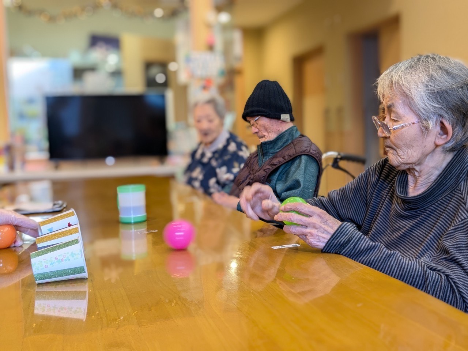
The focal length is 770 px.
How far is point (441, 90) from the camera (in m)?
1.37
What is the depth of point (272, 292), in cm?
120.3
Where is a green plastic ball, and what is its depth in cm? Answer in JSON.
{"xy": [290, 202], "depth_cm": 144.3}
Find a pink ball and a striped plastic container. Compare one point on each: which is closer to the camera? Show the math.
Pink ball: at (178, 234), depth ≈ 148.1 cm
Striped plastic container: at (131, 203), depth ≈ 178.1 cm
Depths: 148.1 < 178.1
Answer: pink ball
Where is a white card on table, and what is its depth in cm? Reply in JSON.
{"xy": [285, 246], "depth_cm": 144.9}
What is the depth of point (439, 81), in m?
1.37
